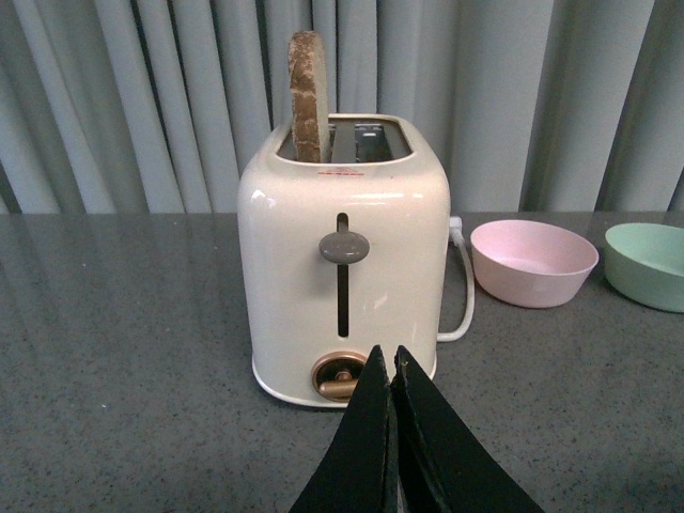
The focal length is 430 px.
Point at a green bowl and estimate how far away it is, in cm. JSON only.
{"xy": [652, 269], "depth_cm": 37.8}
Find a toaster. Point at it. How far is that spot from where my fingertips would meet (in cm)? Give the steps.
Where the fingertips would meet: pixel (379, 352), depth ≈ 10.2 cm
Toaster: pixel (345, 235), depth ≈ 20.7 cm
Ahead = object depth - fingertip depth = 20.7 - 10.2 = 10.5 cm
Right of the fingertips ≈ -0.7 cm
Down from the fingertips ≈ -3.4 cm
Straight-line distance = sqrt(ahead^2 + right^2 + down^2) = sqrt(10.5^2 + (-0.7)^2 + (-3.4)^2) = 11.1 cm
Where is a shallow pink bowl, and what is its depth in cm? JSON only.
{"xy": [542, 278], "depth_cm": 37.1}
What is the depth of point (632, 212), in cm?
62.3
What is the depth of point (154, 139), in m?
0.560
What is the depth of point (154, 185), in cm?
59.8
